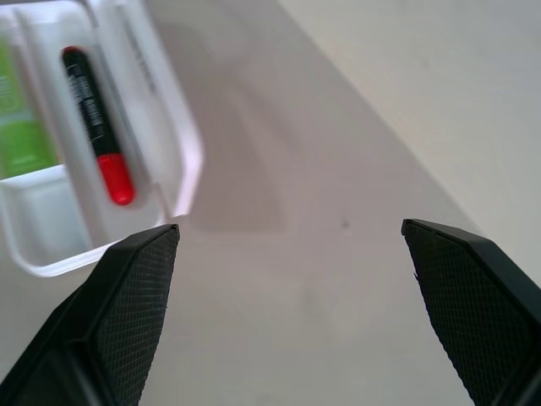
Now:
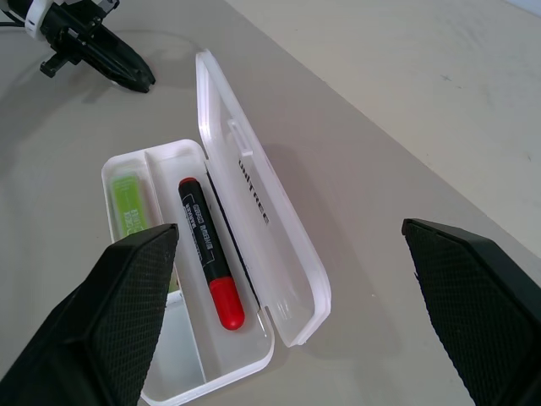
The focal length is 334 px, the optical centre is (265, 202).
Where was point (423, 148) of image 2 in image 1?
[331, 47]
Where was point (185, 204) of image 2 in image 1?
[69, 75]
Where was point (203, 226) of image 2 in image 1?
[91, 100]
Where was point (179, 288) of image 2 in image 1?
[62, 163]
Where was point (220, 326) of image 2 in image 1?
[109, 201]
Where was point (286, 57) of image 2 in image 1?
out of view
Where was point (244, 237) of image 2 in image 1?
[135, 114]
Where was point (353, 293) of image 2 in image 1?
[246, 177]
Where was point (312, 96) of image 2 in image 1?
out of view
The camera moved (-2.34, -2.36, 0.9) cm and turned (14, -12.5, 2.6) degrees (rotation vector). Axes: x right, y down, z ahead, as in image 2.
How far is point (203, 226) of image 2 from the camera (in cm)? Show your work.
Match in image 1: (91, 100)
Lens distortion: small
Without the rotation = (91, 100) rotated by (-14, 12.5, -2.6) degrees = (178, 195)
Disparity in y = 195 − 226 = -31 px
Pixels from centre = 195 − 202 = -7 px
Depth = (focal length × move down − pixels from centre × move ahead) / disparity = (334 × (-2.36) − (-7) × 0.9) / (-31) = (-788.24 − (-6.3)) / (-31) = -781.94 / (-31) = 25.2 cm
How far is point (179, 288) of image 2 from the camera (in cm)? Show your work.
Match in image 1: (62, 163)
Lens distortion: small
Without the rotation = (62, 163) rotated by (-14, 12.5, -2.6) degrees = (151, 252)
Disparity in y = 252 − 288 = -36 px
Pixels from centre = 252 − 202 = 50 px
Depth = (focal length × move down − pixels from centre × move ahead) / disparity = (334 × (-2.36) − 50 × 0.9) / (-36) = (-788.24 − 45) / (-36) = -833.24 / (-36) = 23.1 cm
